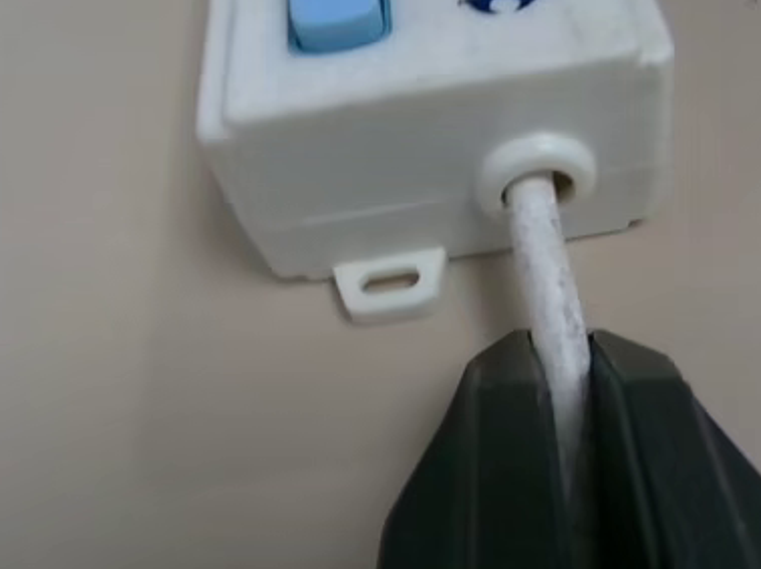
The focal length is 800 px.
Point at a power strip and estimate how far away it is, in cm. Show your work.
Pixel: (437, 29)
Edges: (204, 68), (671, 68)
Size in pixels = 671 - 204 = 467 px
Real size: about 5.7 cm
Depth = focal length * real size / size in pixels = 800 * 5.7 / 467 = 9.8 cm
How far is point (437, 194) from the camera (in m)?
0.103
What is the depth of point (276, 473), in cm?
10.0
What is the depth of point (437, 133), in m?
0.096
